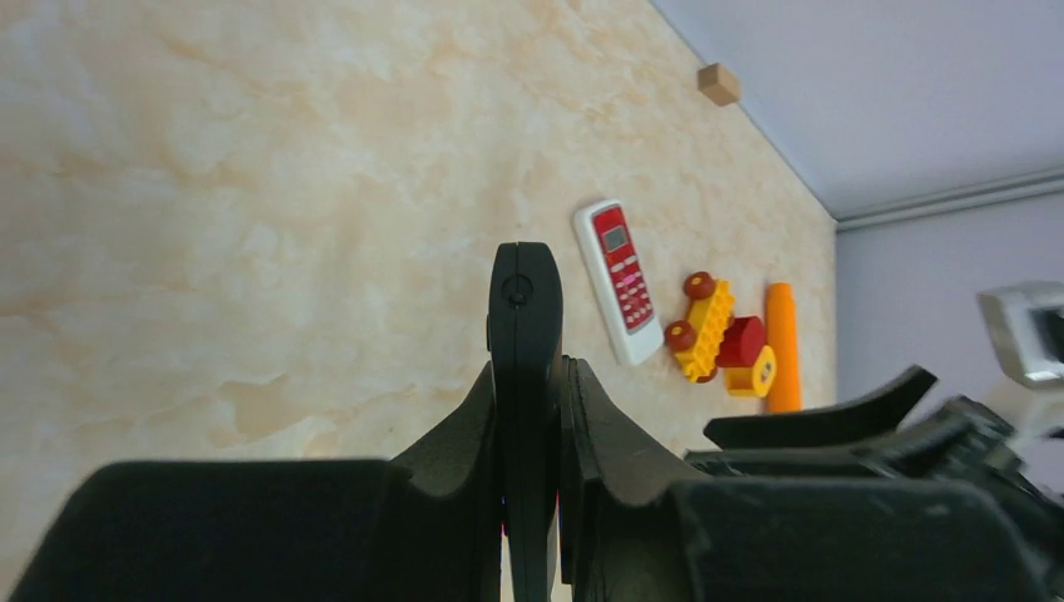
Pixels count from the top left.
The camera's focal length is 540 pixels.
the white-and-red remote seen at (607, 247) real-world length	13.2 cm
